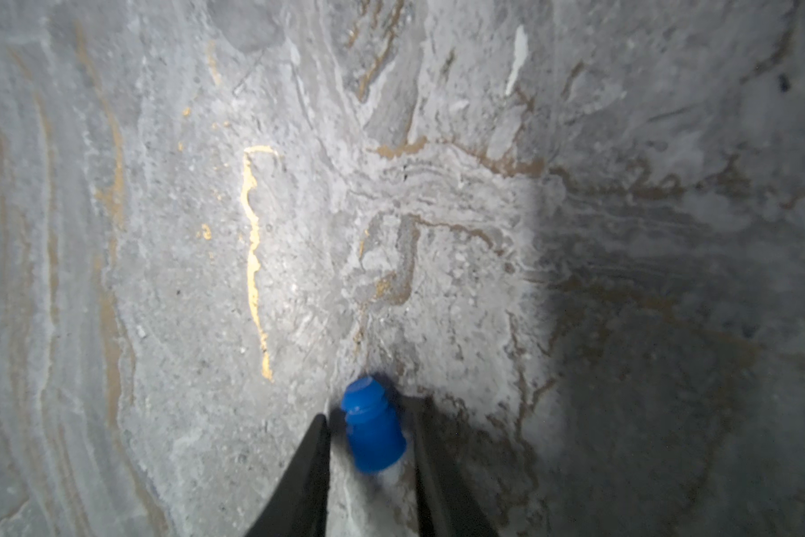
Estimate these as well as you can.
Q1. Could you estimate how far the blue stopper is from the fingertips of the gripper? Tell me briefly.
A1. The fingertips are 1.0 centimetres from the blue stopper.

